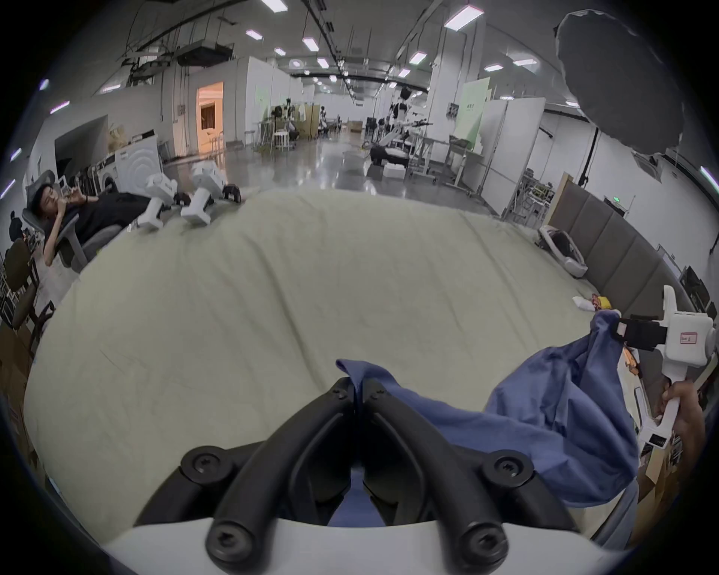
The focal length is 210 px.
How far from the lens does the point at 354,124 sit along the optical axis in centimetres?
520.4

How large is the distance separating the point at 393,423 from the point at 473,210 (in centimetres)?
301.9

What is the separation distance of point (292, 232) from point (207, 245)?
21.6 cm

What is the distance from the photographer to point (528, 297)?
1.414 ft

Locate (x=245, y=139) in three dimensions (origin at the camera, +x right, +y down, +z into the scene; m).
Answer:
(-3.287, -4.319, 4.564)

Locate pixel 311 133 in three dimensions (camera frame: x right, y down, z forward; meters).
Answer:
(-1.473, -4.769, 5.287)

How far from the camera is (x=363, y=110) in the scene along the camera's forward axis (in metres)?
4.885

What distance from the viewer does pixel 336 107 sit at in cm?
487.0

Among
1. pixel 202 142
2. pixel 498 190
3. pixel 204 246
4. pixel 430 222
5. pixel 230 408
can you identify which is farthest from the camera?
pixel 202 142

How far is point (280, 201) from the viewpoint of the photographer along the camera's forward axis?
62.6cm

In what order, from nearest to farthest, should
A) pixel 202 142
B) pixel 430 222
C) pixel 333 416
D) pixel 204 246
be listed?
1. pixel 333 416
2. pixel 204 246
3. pixel 430 222
4. pixel 202 142

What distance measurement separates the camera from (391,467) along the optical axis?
0.063 meters

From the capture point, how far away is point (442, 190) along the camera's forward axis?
2931 mm

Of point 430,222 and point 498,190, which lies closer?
point 430,222

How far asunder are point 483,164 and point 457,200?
3.321 ft

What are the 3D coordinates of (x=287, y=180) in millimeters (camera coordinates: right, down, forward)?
(-999, -1491, 2587)

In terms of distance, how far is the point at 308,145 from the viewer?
4.779 metres

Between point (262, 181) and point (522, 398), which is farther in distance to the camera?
point (262, 181)

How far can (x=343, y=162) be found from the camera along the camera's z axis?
3.566 metres

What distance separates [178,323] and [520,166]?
3116 mm

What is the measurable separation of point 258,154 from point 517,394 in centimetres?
557.7

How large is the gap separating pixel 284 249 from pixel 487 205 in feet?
10.836
